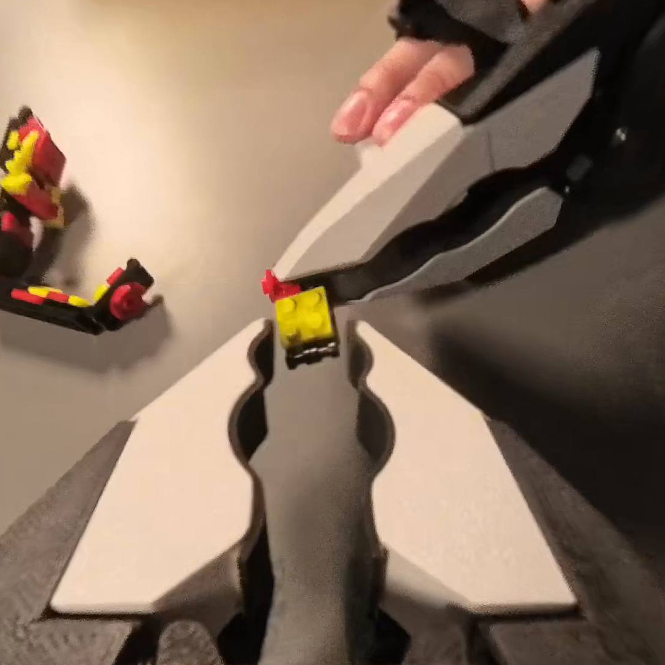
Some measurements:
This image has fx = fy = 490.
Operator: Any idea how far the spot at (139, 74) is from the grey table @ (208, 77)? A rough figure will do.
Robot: Around 4 centimetres.
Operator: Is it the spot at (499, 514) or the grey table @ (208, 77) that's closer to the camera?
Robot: The spot at (499, 514).
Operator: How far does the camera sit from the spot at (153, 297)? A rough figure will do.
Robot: Around 21 centimetres.
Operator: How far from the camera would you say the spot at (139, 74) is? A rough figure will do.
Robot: Around 28 centimetres.
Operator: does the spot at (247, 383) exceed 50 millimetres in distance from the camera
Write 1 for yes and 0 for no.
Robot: 1
